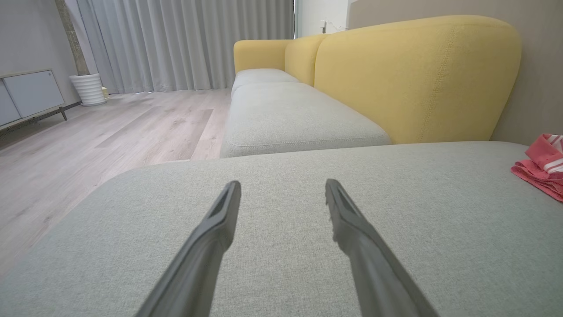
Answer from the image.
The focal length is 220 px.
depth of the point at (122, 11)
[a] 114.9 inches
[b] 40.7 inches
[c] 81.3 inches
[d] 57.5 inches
a
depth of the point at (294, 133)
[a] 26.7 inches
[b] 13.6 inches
a
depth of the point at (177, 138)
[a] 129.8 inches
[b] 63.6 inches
b
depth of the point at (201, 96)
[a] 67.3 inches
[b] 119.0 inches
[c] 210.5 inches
b
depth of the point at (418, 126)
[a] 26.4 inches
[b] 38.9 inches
a
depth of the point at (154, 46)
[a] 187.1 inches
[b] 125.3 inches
b
